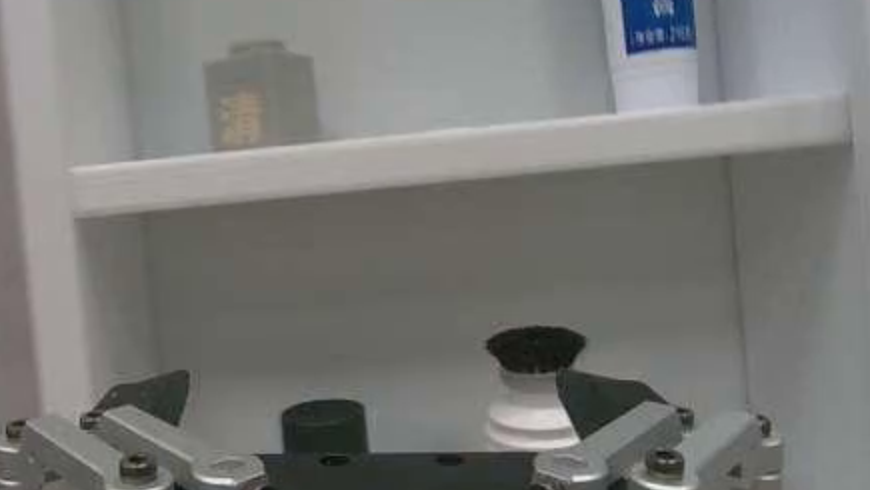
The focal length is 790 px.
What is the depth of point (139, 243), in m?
0.349
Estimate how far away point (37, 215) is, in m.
0.261
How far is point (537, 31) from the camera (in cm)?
35.5
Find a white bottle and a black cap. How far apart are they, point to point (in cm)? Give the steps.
White bottle: pixel (527, 419), depth ≈ 27.7 cm
Black cap: pixel (315, 425), depth ≈ 29.9 cm
Offset in the image plane ≈ 7.6 cm
Depth offset = 29.9 - 27.7 = 2.2 cm
Straight-line distance = √(offset in the image plane² + depth offset²) = √(7.6² + 2.2²) = 7.9 cm
